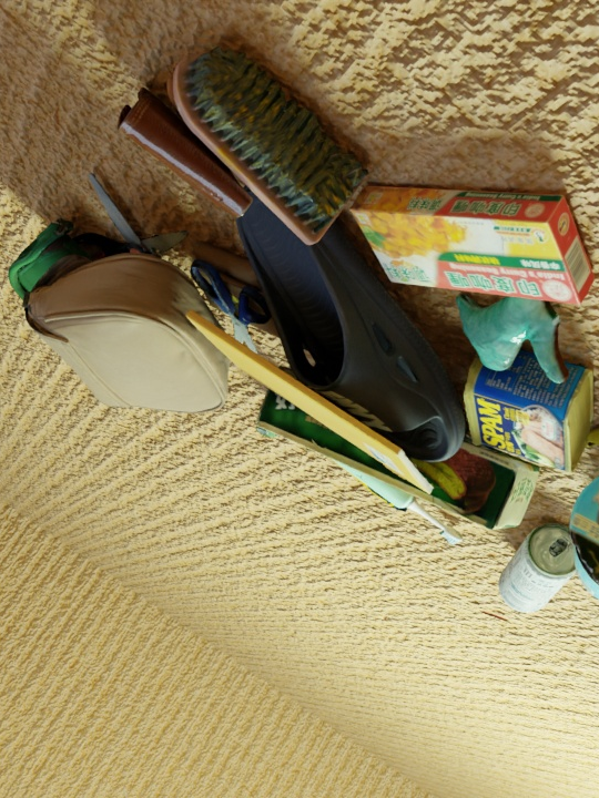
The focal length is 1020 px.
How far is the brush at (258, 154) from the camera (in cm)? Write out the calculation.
Opposite edges: (189, 59), (340, 215)
Physical span parallel to the image plane ≈ 14.7 cm
Apparent span = sqrt((340 - 189)^2 + (215 - 59)^2) = 217 px
Distance from the camera = focal length * physical span / apparent span = 1020 * 14.7 / 217 = 69.1 cm
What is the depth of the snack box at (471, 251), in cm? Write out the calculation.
Opposite edges: (363, 236), (585, 248)
Physical span parallel to the image plane ≈ 14.9 cm
Apparent span = sqrt((585 - 363)^2 + (248 - 236)^2) = 222 px
Distance from the camera = focal length * physical span / apparent span = 1020 * 14.9 / 222 = 68.5 cm
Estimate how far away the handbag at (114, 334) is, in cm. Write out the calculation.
Opposite edges: (28, 322), (216, 322)
Physical span parallel to the image plane ≈ 16.9 cm
Apparent span = 216 - 28 = 188 px
Distance from the camera = focal length * physical span / apparent span = 1020 * 16.9 / 188 = 91.7 cm
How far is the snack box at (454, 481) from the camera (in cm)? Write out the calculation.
Opposite edges: (257, 419), (529, 503)
Physical span parallel to the image plane ≈ 25.8 cm
Apparent span = sqrt((529 - 257)^2 + (503 - 419)^2) = 285 px
Distance from the camera = focal length * physical span / apparent span = 1020 * 25.8 / 285 = 92.3 cm
